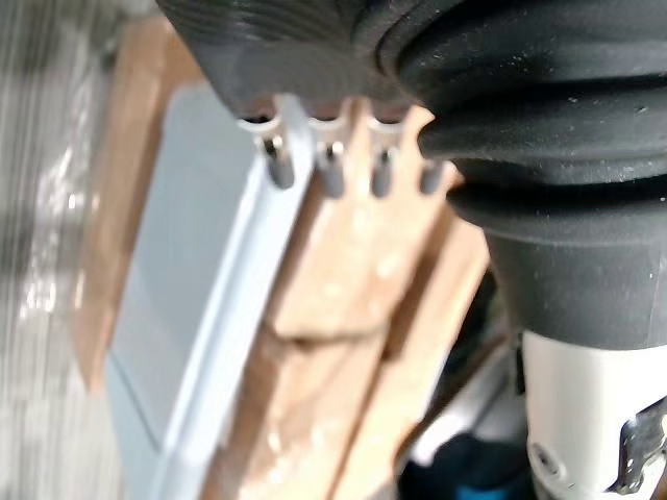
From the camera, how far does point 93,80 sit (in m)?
0.47

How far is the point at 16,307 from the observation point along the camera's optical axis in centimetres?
50.7

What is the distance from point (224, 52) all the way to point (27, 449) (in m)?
0.89

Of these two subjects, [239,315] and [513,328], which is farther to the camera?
[239,315]

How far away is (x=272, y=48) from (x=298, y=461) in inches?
12.86

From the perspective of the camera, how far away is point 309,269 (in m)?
0.21

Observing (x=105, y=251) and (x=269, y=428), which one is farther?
(x=105, y=251)

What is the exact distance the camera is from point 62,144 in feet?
1.55

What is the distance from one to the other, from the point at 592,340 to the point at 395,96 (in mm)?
85

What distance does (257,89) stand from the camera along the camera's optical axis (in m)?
0.09

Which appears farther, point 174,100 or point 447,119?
point 174,100

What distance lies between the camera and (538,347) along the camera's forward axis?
85mm

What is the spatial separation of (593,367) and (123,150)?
0.52 metres

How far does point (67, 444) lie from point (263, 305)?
2.575 ft

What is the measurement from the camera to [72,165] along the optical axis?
49.0cm

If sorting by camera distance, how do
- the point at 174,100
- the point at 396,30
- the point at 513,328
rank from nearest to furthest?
1. the point at 396,30
2. the point at 513,328
3. the point at 174,100

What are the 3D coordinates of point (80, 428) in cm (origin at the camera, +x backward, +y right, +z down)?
(-67.0, -56.3, 35.6)

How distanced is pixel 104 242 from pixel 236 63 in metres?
0.47

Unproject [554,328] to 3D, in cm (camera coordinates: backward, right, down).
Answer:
(-7.8, 5.1, 1.6)

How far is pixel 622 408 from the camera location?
8.0cm

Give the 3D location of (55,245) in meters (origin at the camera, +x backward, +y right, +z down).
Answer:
(-0.513, -0.471, -0.026)

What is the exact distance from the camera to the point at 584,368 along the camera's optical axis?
0.08 m

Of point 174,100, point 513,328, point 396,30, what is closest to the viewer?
point 396,30
